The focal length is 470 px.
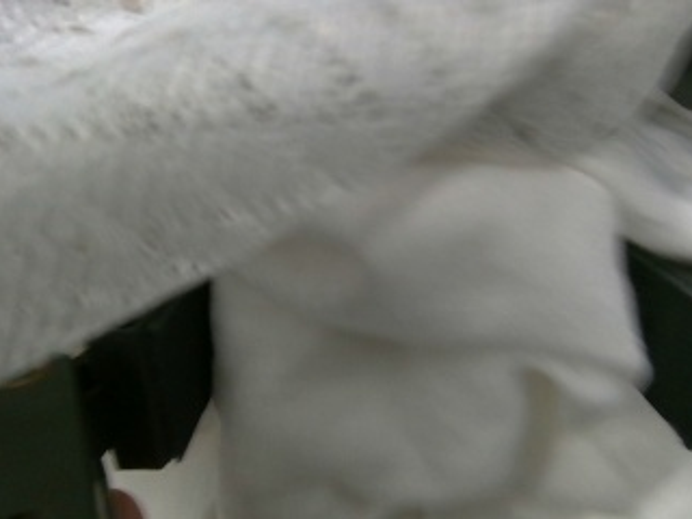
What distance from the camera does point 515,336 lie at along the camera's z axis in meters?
0.075

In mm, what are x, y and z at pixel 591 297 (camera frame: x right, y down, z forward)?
(41, 6, 75)

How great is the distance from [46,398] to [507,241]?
69 millimetres

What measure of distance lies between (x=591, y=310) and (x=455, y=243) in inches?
1.05

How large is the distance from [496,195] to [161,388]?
0.060m

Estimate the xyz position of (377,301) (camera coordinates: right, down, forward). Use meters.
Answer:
(0.005, 0.007, 0.077)

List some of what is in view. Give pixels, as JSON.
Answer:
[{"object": "cloth", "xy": [414, 325]}]

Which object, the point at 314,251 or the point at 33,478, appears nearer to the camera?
the point at 33,478

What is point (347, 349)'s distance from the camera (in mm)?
83

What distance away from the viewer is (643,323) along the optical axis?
7.7 centimetres

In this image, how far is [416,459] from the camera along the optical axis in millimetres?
81

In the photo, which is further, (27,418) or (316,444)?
(316,444)

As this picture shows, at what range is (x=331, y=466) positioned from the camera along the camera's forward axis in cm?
8.4

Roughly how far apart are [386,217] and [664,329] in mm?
50

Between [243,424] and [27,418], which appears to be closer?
[27,418]

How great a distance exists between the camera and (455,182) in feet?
0.239

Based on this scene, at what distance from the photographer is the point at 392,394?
8.1 centimetres

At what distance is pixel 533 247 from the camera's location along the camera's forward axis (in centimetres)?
7.3
